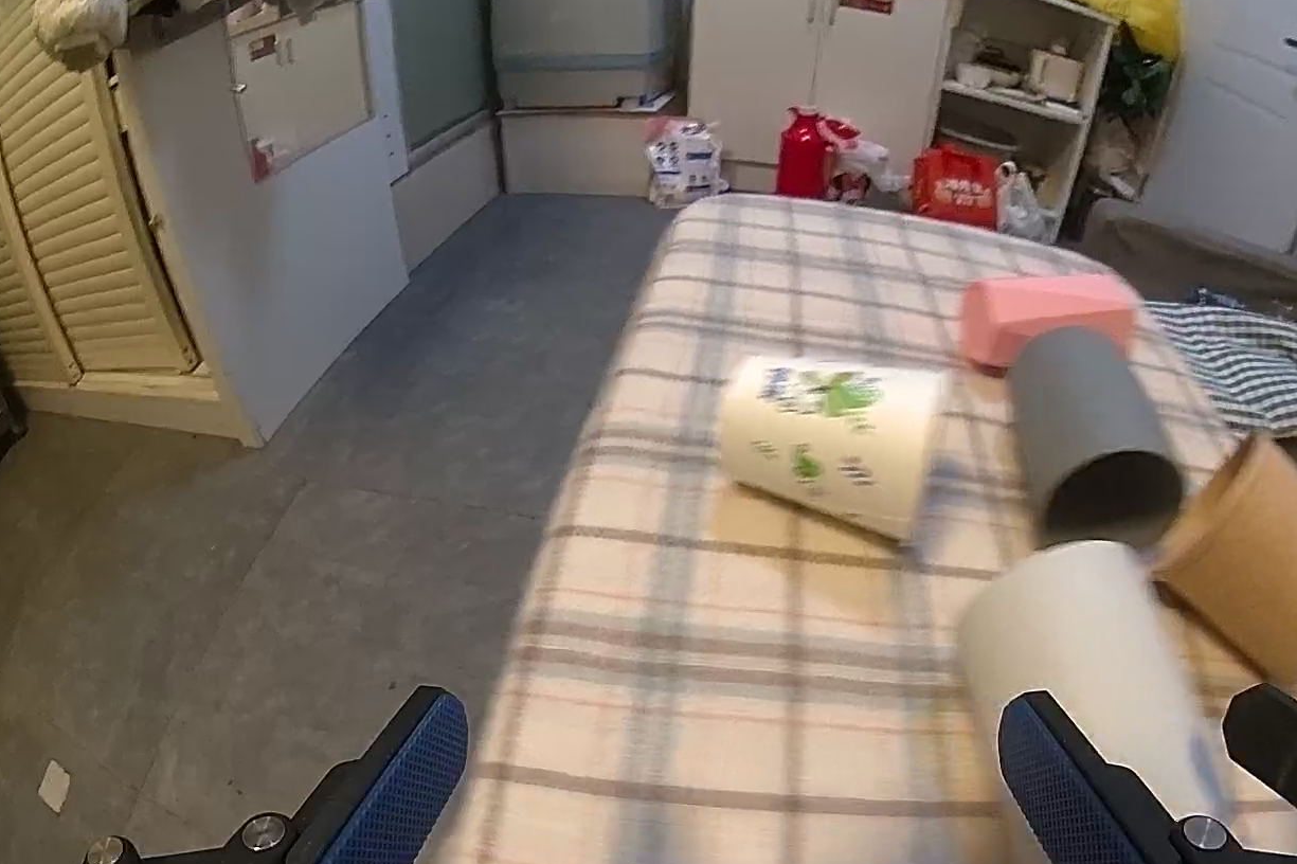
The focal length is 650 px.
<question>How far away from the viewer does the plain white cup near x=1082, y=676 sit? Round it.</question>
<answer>Roughly 16 centimetres</answer>
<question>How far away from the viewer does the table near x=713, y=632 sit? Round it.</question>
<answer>Roughly 23 centimetres</answer>
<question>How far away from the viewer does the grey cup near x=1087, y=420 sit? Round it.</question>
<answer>Roughly 24 centimetres</answer>
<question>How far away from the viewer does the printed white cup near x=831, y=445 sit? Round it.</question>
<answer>Roughly 23 centimetres</answer>
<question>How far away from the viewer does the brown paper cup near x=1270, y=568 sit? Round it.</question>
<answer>Roughly 19 centimetres</answer>
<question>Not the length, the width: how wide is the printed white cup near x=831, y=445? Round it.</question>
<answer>Roughly 6 centimetres</answer>
